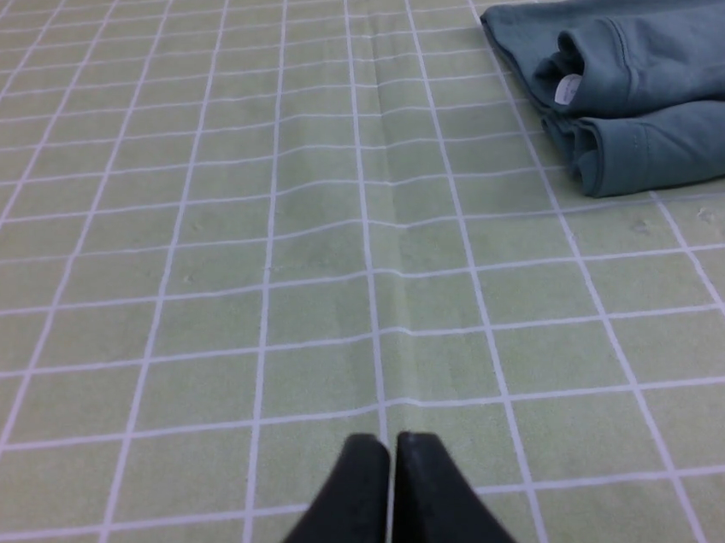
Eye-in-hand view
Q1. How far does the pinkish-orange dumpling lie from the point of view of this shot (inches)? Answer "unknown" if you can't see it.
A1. unknown

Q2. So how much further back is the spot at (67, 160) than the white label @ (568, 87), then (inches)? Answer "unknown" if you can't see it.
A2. 2.5

